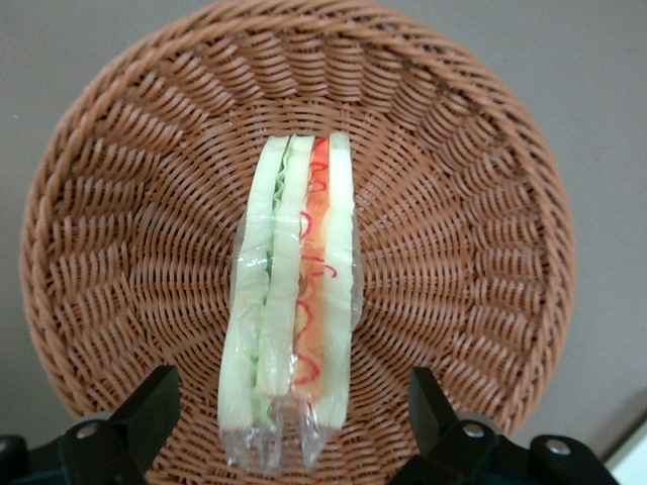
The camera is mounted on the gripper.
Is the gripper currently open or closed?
The gripper is open.
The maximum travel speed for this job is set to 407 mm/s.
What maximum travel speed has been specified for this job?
The maximum travel speed is 407 mm/s.
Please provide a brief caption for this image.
Wrapped sandwich in a wicker basket
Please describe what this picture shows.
A sandwich in clear plastic wrapping lies in a round brown wicker basket on a grey surface, with two black gripper fingers visible at the bottom of the view.
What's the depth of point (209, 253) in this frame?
24.7 cm
